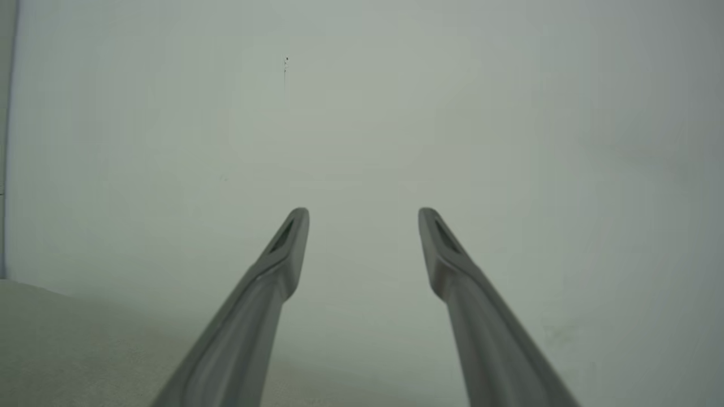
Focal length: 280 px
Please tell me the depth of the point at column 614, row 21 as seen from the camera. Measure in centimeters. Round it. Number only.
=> 42
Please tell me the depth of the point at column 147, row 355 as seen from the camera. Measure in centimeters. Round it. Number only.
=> 38
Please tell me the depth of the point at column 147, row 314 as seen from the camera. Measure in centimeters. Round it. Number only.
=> 64
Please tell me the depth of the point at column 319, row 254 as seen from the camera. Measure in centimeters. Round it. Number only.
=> 58
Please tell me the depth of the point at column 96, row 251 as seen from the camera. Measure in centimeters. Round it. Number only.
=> 65
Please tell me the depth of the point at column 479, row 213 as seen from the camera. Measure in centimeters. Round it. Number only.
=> 54
